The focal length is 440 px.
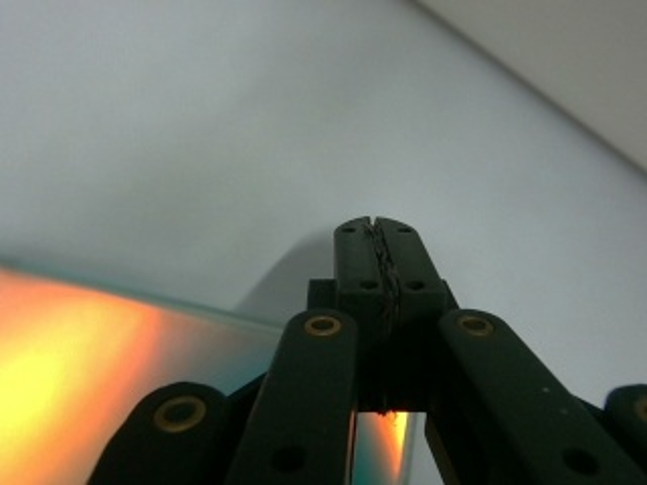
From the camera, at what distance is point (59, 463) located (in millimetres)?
82

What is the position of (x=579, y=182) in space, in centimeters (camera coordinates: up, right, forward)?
(1.7, 7.4, 12.5)

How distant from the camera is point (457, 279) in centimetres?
11.3

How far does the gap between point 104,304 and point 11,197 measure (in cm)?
3.9

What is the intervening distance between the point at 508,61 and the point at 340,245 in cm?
8.4

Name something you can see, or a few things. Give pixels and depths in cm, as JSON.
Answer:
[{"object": "shiny iridescent sheet", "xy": [55, 354], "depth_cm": 8.7}]

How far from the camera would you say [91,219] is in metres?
0.109

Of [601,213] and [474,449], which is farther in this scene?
[601,213]

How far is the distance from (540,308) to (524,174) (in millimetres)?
38

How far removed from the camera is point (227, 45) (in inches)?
5.11

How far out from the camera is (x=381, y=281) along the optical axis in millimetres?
78

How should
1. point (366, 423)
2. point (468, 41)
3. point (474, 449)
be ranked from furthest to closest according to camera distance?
1. point (468, 41)
2. point (366, 423)
3. point (474, 449)

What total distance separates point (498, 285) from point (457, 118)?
0.051 meters

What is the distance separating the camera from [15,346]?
0.309 ft

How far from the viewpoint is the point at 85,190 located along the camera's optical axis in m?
0.112

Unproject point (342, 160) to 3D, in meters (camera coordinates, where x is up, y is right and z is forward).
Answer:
(0.022, 0.005, 0.121)

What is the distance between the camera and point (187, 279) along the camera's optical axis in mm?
107

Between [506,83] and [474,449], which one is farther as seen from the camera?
[506,83]
